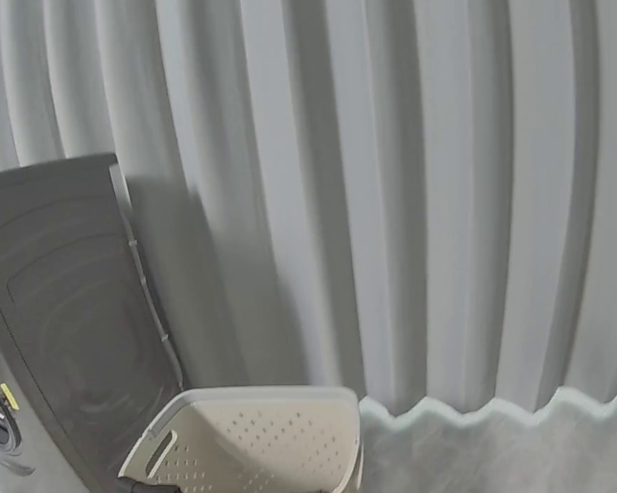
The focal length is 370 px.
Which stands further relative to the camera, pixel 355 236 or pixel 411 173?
pixel 355 236

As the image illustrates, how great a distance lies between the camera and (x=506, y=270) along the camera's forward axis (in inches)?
32.44

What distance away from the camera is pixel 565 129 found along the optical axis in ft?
2.200

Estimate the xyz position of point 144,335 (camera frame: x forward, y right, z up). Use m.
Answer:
(0.857, -0.405, -0.198)

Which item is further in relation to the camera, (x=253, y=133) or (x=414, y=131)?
(x=253, y=133)

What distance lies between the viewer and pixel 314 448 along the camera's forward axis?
2.179 feet

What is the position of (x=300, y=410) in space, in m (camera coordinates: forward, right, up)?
(0.649, -0.022, -0.307)

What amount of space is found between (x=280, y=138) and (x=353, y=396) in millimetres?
605

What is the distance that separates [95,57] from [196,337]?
0.862 m

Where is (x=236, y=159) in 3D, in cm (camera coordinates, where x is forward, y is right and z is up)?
(94.2, -17.9, 21.8)

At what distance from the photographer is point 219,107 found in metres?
0.906

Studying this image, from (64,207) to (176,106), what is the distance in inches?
15.65

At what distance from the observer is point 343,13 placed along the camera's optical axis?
767 mm

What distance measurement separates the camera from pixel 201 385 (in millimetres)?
1084

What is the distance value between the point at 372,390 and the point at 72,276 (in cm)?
82.9

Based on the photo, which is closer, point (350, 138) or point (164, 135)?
point (350, 138)

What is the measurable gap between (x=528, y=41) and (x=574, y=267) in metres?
0.524

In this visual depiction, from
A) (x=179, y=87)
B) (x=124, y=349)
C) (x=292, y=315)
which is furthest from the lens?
(x=292, y=315)

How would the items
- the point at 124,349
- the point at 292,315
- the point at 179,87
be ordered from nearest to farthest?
the point at 124,349
the point at 179,87
the point at 292,315

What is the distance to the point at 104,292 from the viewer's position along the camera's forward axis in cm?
76.7

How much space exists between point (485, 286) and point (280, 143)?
59.1cm

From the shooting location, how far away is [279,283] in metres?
1.039

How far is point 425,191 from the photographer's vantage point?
0.849 meters
